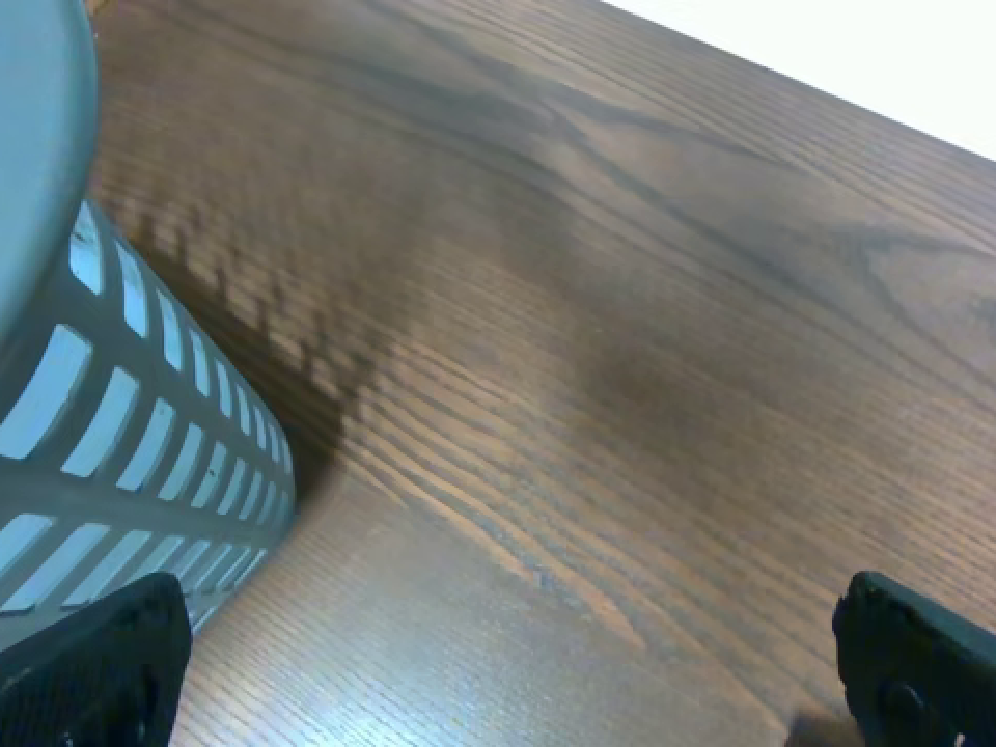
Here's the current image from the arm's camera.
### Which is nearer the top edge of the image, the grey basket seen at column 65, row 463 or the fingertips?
The grey basket seen at column 65, row 463 is closer to the top edge than the fingertips.

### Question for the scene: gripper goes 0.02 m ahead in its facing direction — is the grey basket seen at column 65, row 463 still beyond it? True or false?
true

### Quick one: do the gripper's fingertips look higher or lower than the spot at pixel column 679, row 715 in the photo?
In the photo, the gripper's fingertips appear higher than the spot at pixel column 679, row 715.

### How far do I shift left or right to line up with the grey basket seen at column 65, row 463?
It comes to 0.097 m to the left.

